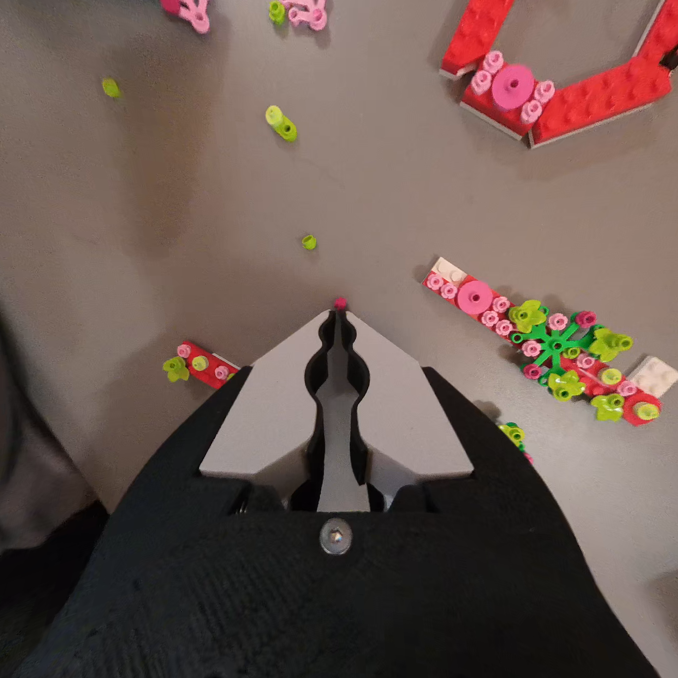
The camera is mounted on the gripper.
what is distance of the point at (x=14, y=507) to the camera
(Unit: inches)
8.3 in, roughly.
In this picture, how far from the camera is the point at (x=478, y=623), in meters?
About 0.041 m from the camera.
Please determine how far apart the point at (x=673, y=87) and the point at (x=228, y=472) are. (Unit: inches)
It's about 8.8 in.
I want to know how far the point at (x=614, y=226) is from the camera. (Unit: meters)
It's roughly 0.134 m from the lens.
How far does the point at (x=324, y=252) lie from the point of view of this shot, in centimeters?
I'd estimate 15.1 cm.
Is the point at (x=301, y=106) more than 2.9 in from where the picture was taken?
Yes
